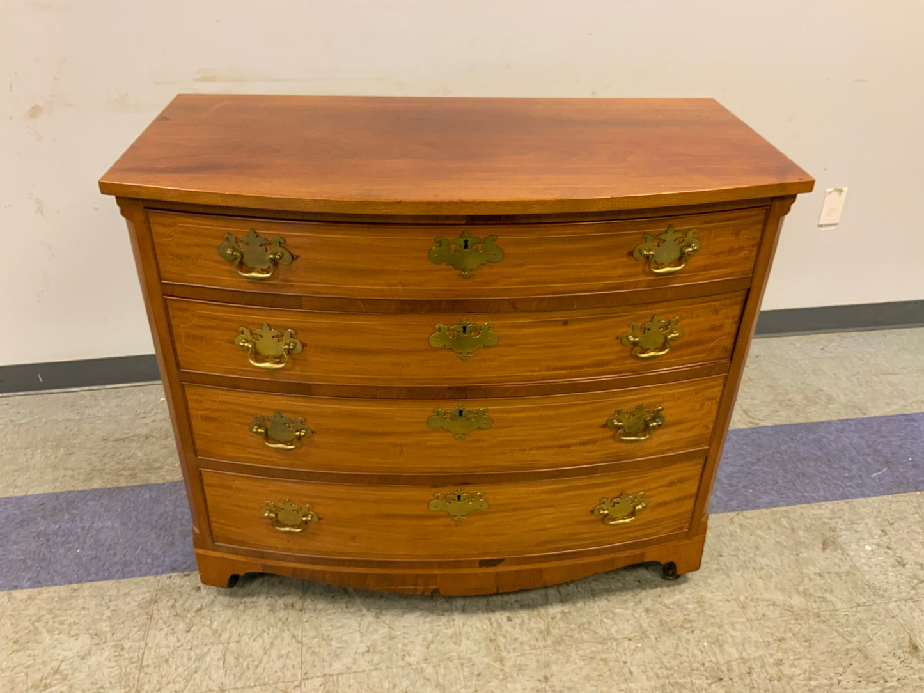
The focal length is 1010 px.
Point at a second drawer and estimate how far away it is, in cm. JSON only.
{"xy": [453, 342], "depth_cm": 157.8}
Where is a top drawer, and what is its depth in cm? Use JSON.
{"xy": [454, 254], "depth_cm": 149.8}
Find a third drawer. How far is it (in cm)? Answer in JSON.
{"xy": [450, 431], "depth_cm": 167.7}
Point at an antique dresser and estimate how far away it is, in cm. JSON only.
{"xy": [449, 327], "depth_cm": 156.5}
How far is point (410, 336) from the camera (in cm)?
157.3
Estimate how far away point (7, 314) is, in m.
2.288
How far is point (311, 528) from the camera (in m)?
1.795
